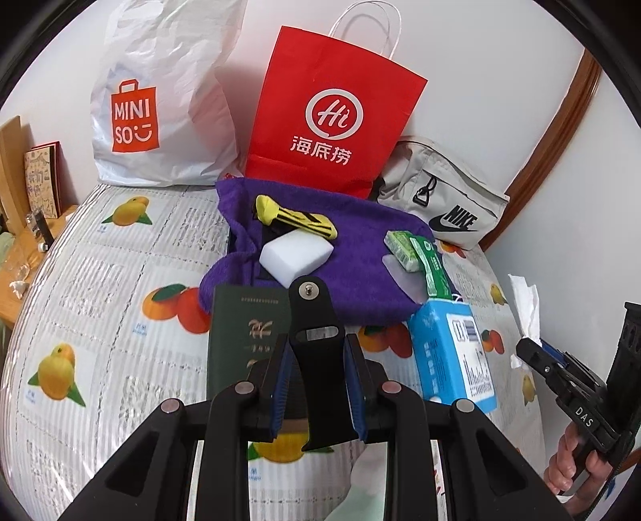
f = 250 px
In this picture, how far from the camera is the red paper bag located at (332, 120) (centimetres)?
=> 31.3 cm
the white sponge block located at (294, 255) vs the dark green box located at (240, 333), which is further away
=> The white sponge block
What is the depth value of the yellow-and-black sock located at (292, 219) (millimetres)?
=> 282 mm
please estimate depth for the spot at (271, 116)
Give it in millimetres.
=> 306 mm
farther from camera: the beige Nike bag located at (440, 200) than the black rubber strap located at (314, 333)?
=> Yep
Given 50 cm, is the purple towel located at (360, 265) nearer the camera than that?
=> Yep
